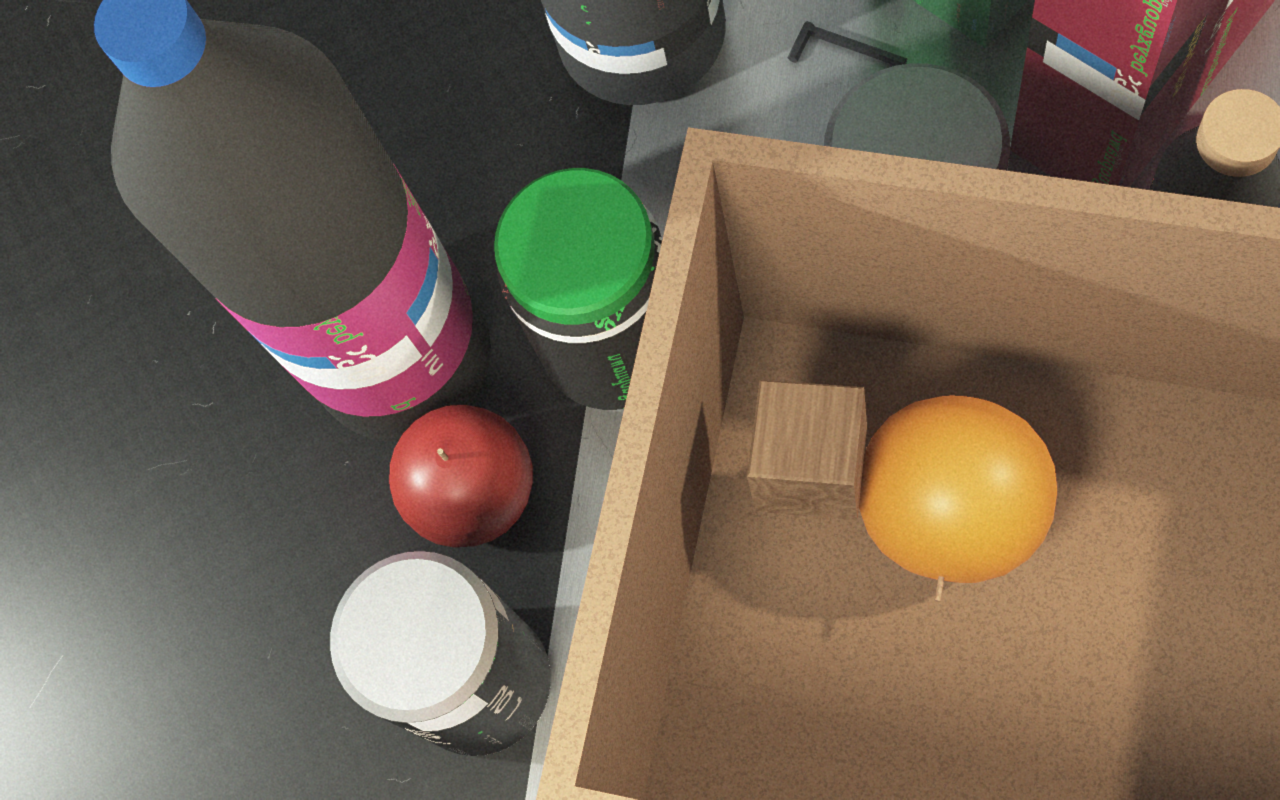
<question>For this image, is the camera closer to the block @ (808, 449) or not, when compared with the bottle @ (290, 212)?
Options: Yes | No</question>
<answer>No</answer>
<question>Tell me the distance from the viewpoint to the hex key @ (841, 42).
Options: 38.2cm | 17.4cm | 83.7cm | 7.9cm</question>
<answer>83.7cm</answer>
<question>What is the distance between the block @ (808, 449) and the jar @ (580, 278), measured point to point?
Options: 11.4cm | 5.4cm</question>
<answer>11.4cm</answer>
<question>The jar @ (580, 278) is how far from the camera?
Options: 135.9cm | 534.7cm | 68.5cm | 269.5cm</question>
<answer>68.5cm</answer>
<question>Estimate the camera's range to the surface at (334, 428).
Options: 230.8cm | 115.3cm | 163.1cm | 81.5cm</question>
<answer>81.5cm</answer>
